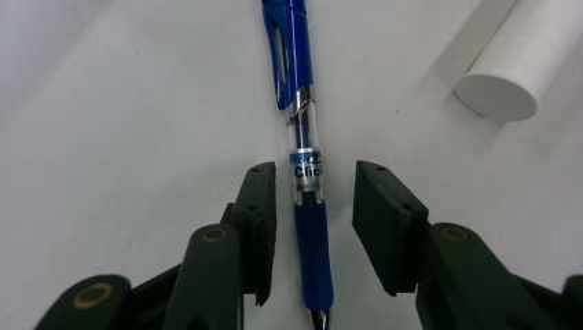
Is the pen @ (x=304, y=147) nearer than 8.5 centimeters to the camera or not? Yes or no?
no

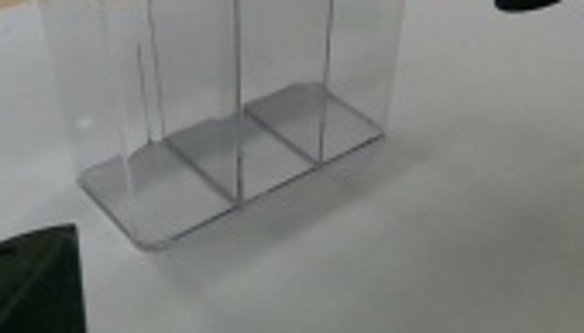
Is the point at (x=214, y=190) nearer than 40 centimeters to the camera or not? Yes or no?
yes

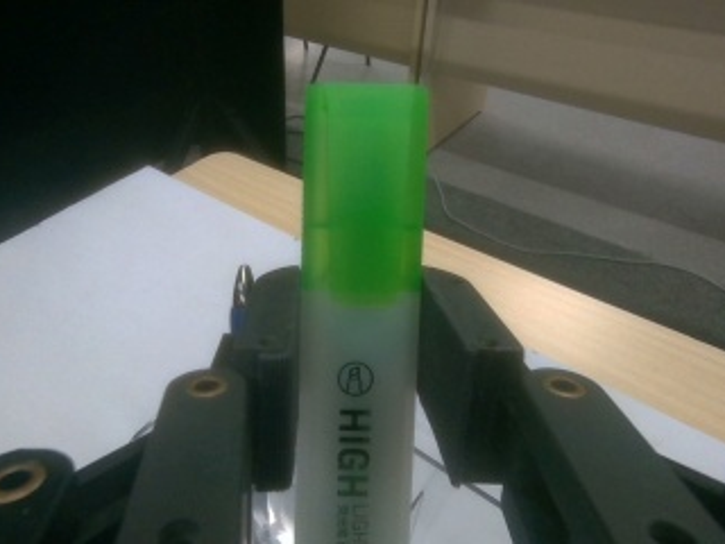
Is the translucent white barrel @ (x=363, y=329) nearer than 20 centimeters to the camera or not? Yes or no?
yes

